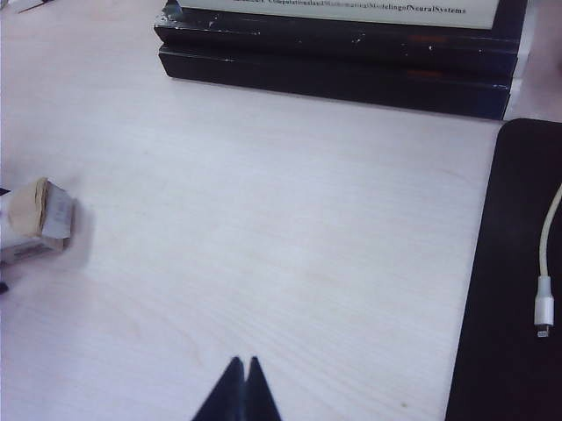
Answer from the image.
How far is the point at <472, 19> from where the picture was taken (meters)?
0.264 m
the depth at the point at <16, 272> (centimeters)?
31.8 cm
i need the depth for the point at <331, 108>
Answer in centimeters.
32.9 cm
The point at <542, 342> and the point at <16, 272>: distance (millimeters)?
366 mm
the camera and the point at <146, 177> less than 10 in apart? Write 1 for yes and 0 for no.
0
